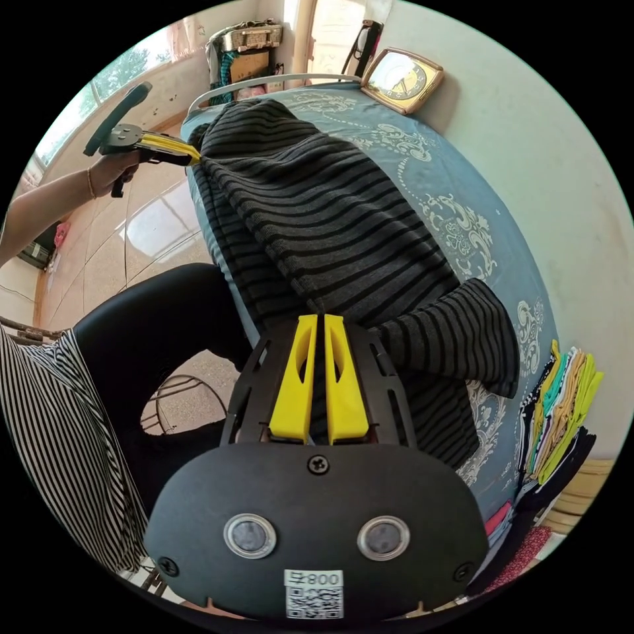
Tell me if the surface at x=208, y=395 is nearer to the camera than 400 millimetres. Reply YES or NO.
NO
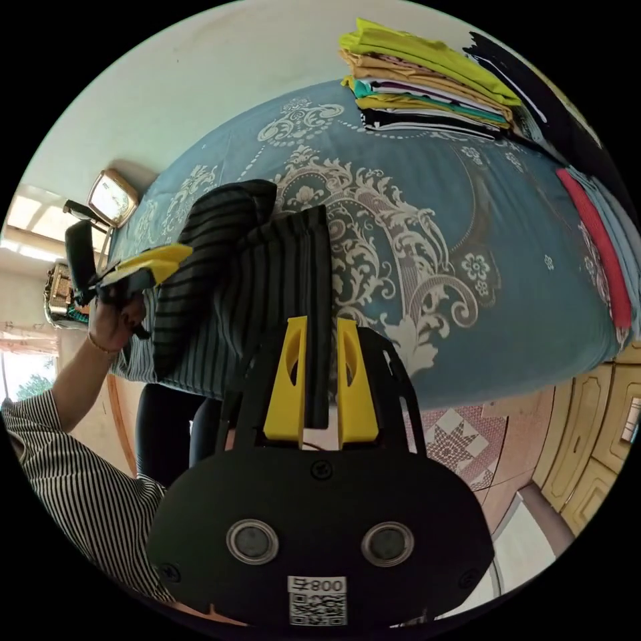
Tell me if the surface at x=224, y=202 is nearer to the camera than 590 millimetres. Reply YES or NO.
YES
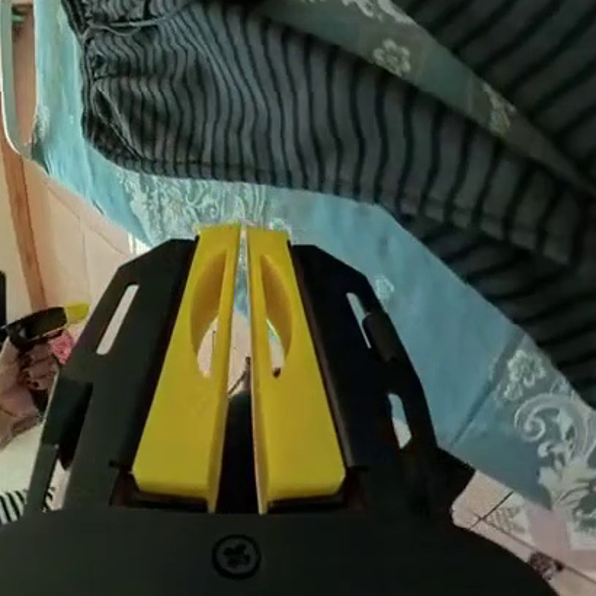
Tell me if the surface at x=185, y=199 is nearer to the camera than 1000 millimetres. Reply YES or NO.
YES
